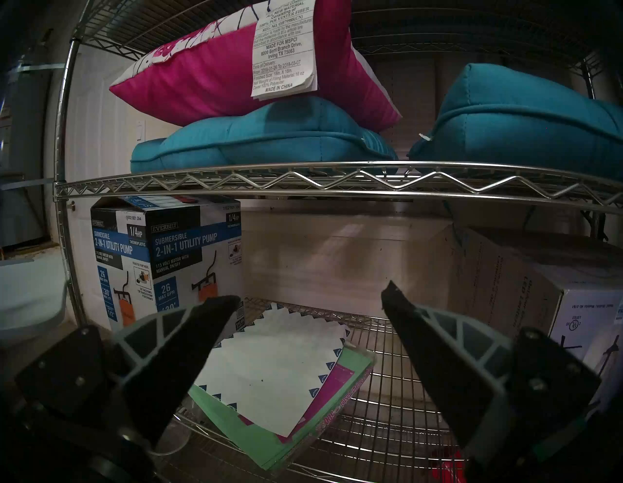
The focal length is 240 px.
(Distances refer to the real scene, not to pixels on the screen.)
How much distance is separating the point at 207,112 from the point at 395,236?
558 millimetres

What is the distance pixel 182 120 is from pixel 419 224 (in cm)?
61.7

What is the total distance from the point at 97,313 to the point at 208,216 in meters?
1.650

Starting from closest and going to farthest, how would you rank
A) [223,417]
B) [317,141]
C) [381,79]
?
[317,141], [223,417], [381,79]

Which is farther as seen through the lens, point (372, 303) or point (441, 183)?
point (372, 303)

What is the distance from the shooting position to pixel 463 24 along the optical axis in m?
0.405

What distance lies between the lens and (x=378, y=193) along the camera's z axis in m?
0.182

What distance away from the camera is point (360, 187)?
0.627 feet

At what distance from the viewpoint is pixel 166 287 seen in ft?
1.253

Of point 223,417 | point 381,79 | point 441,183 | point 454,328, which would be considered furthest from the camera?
point 381,79

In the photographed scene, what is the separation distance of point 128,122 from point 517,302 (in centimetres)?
141.9

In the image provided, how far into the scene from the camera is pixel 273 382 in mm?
382

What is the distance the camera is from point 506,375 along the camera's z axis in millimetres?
51

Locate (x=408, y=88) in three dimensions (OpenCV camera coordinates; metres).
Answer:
(0.283, -0.415, 0.612)

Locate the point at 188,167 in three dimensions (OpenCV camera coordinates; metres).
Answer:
(-0.175, -0.101, 0.334)

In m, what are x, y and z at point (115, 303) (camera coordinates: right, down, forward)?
(-0.388, 0.137, 0.422)

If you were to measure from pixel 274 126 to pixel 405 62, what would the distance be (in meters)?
0.609

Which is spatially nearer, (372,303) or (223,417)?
(223,417)

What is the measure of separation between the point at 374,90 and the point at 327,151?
0.178 m

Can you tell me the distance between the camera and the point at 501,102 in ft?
0.466

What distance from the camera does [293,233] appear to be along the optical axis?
774mm

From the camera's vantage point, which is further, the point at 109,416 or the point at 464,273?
the point at 464,273

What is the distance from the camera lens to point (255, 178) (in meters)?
0.228
